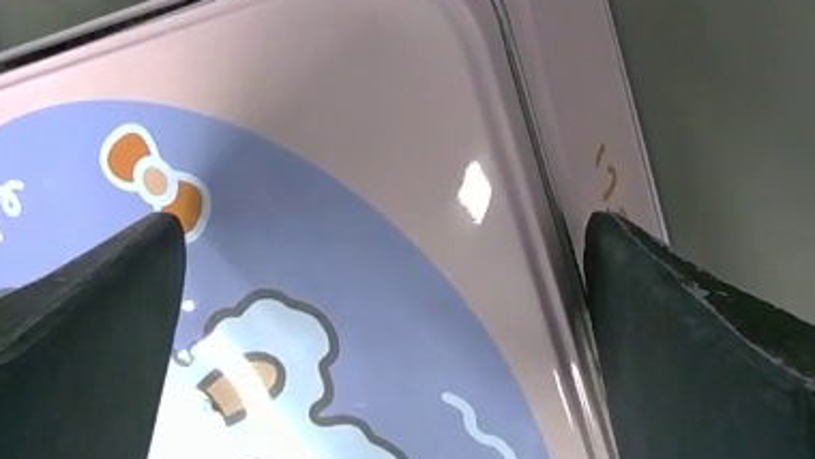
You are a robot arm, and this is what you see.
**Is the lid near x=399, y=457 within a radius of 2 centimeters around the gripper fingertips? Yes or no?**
no

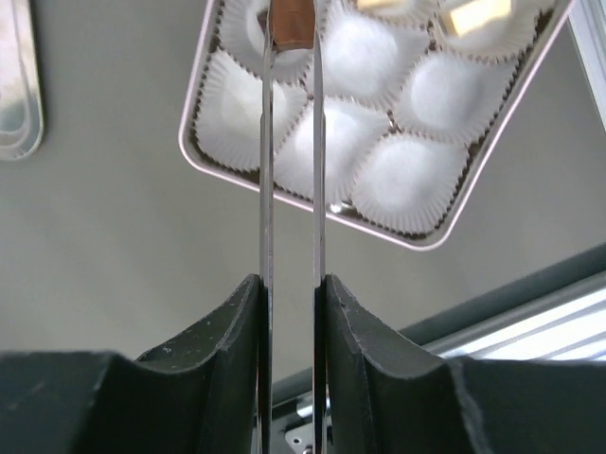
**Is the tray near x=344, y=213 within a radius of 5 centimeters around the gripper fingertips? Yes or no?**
no

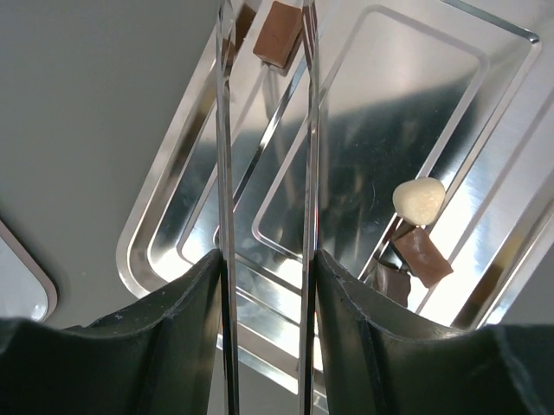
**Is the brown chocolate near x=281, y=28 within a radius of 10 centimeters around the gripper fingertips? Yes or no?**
no

